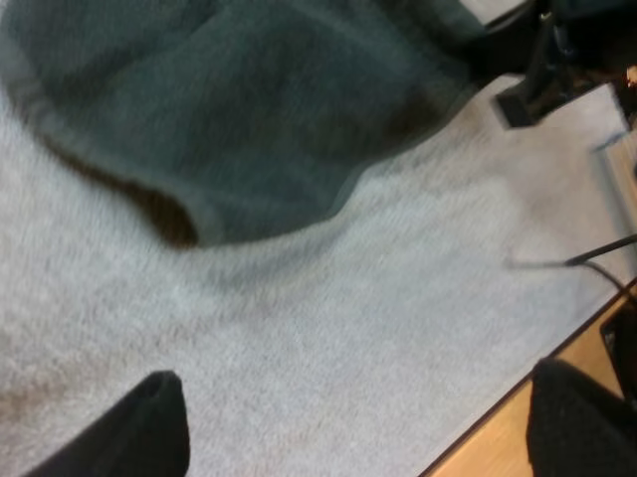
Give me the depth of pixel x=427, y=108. That's 39.5 cm.
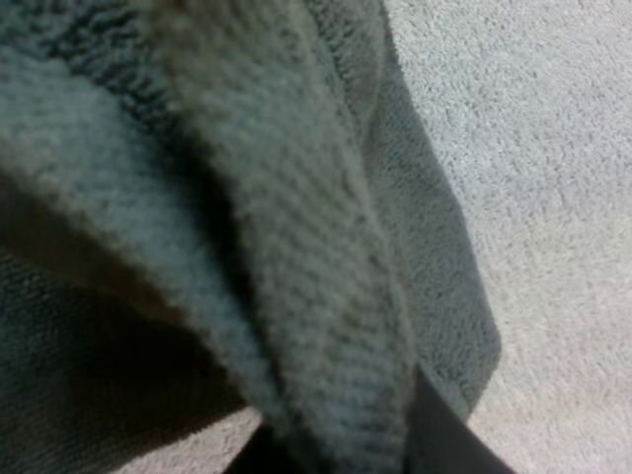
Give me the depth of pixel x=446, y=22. That's 23.0 cm.
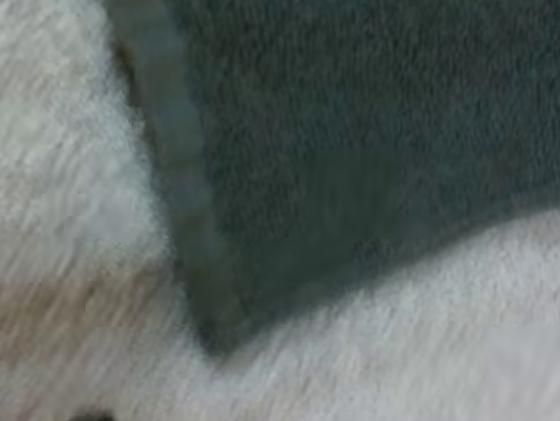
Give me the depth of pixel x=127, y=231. That's 16.8 cm.
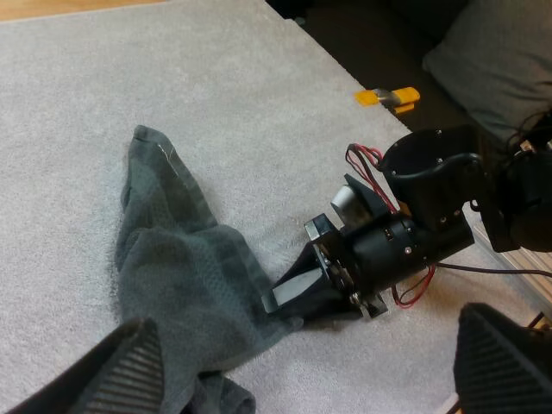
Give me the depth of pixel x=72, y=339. That's 42.0 cm.
